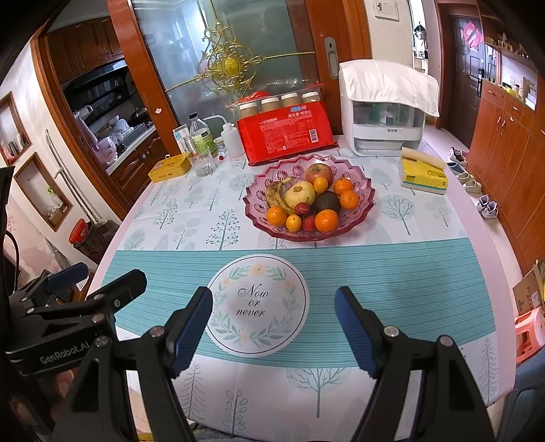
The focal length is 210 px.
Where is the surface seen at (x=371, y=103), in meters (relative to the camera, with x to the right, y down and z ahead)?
(0.263, -0.350, 0.434)

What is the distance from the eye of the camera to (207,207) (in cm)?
56.2

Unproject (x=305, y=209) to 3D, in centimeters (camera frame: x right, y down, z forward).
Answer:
(6.2, -4.8, 40.1)

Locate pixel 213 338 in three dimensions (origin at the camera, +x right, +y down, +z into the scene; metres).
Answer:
(-0.108, 0.187, 0.329)

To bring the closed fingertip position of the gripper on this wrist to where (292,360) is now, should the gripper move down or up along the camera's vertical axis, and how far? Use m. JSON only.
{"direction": "down", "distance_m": 0.162}

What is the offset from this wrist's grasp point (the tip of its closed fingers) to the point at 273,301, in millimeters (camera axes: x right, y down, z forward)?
(-1, 84, 226)

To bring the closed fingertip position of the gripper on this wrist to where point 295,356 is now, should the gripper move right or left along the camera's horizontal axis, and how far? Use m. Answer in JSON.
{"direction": "right", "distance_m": 0.034}

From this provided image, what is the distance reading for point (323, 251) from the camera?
400 mm

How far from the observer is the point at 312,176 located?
0.451m

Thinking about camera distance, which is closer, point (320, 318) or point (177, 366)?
point (177, 366)

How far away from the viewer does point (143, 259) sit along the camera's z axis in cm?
48.7

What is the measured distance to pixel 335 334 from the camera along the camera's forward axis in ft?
0.971

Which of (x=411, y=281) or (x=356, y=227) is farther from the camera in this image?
(x=356, y=227)

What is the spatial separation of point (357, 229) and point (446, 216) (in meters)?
0.250

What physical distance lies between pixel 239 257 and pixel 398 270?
1.049 feet

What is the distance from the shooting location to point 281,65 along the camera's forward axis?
1.812 feet

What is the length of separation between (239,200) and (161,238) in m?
0.247

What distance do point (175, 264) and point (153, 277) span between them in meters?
0.071

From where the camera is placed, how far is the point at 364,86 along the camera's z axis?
389 mm

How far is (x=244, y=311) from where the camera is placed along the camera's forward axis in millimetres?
354

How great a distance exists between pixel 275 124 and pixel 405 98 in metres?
0.387

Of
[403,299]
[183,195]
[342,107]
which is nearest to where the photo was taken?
[403,299]

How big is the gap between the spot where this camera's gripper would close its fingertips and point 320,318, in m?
0.230

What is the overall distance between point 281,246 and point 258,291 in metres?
0.108

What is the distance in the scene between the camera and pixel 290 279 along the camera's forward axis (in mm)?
377

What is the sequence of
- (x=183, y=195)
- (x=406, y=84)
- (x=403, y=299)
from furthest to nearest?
(x=183, y=195) > (x=406, y=84) > (x=403, y=299)

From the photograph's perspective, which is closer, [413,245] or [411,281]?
[411,281]
